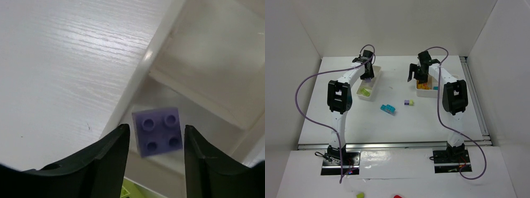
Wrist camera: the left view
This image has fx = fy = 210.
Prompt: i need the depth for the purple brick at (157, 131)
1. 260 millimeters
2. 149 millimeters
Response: 2.

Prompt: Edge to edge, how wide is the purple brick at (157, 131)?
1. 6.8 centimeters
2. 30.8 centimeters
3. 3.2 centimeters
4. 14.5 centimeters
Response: 3.

